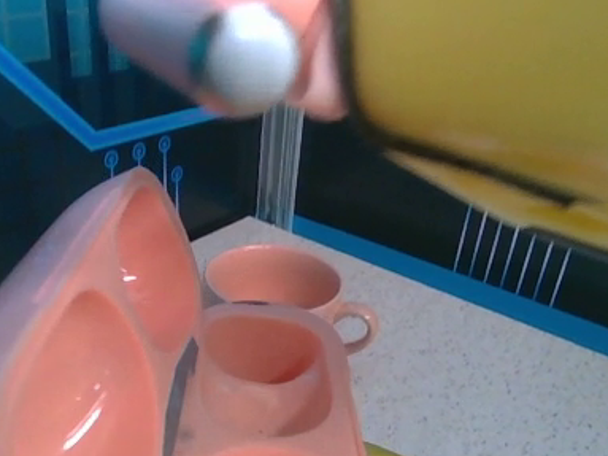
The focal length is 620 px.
- point (161,453)/point (75,115) farther from lens: point (75,115)
- depth excess of point (554,428) over point (569,188): 0.455 metres
- point (57,83) → point (554,428) length: 0.506 metres
- farther one between point (584,410) and point (224,329): point (584,410)
- viewer distance to point (57,83): 0.532 metres
- d(point (224,329), point (569,188)): 0.050 metres
